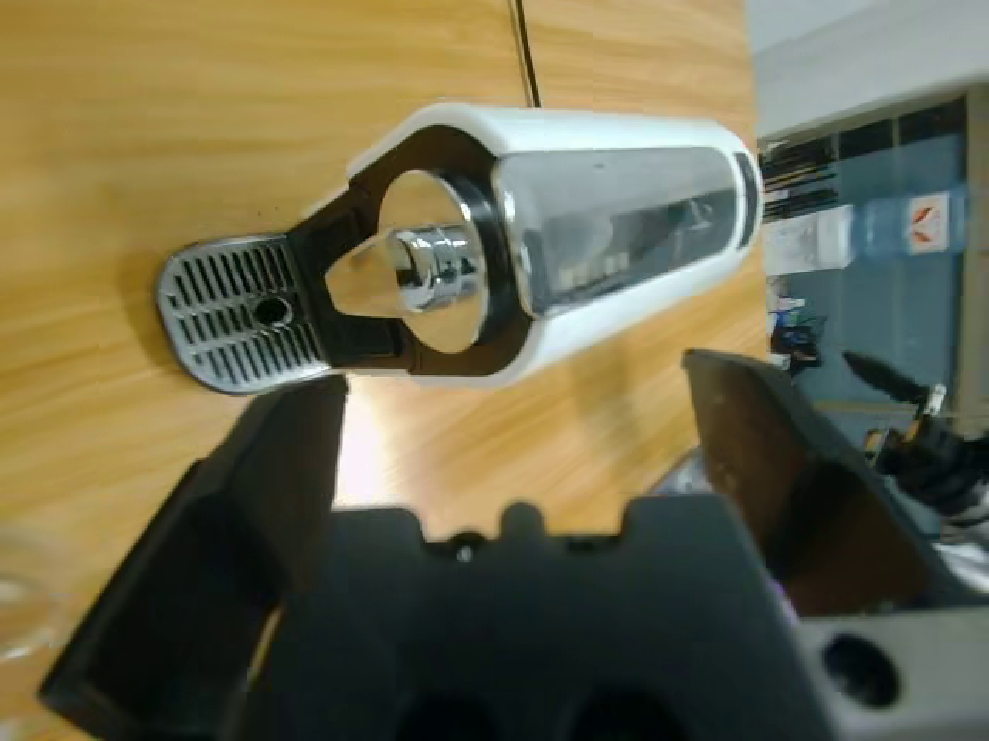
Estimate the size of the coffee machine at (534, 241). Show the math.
True span ≈ 30.0 cm
Endpoints: (177, 253), (753, 235)
Apparent span = √((753 − 177)² + (253 − 235)²) = 576 px
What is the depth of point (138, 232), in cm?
24.0
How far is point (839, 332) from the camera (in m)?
2.682
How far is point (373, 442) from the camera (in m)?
0.342
